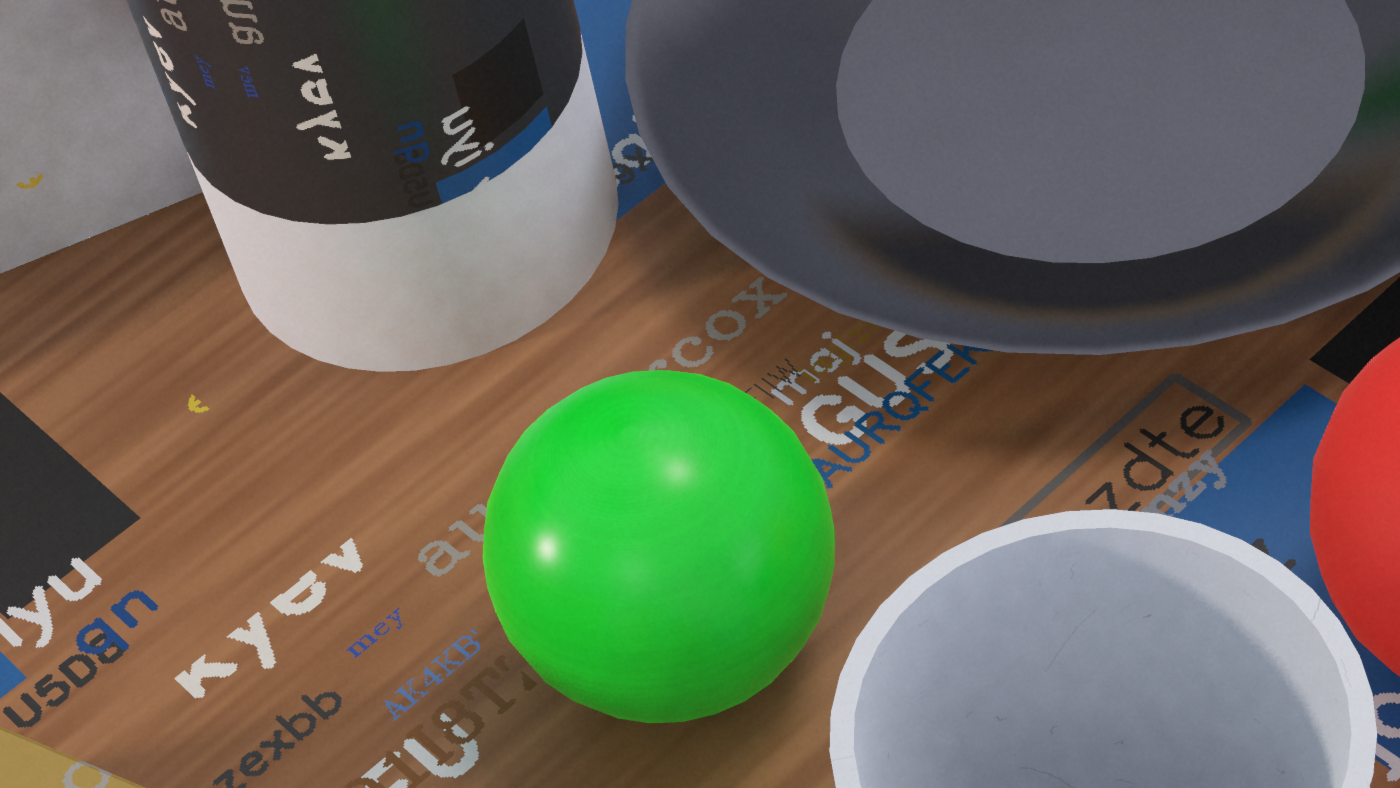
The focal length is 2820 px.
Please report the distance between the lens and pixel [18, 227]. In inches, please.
21.8
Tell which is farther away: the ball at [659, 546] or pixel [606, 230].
pixel [606, 230]
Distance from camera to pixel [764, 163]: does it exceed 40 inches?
no
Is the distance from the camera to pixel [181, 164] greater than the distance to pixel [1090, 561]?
yes
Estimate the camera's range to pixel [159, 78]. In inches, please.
19.6
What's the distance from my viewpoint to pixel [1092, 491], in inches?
19.1
